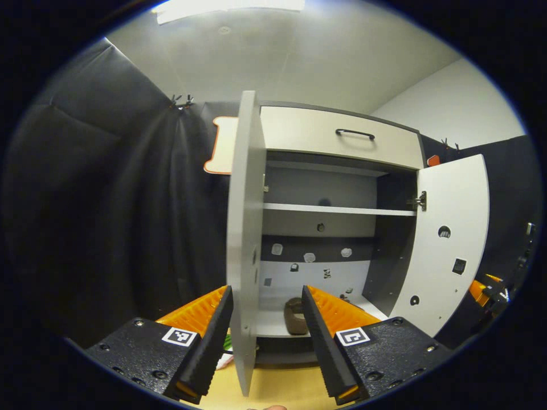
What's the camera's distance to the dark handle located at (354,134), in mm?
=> ~406 mm
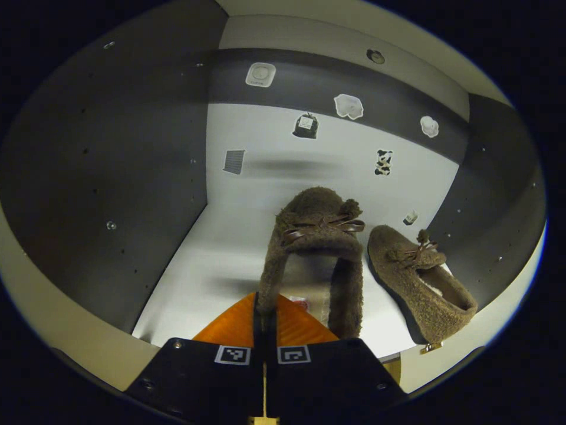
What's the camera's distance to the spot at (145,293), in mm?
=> ~131 mm
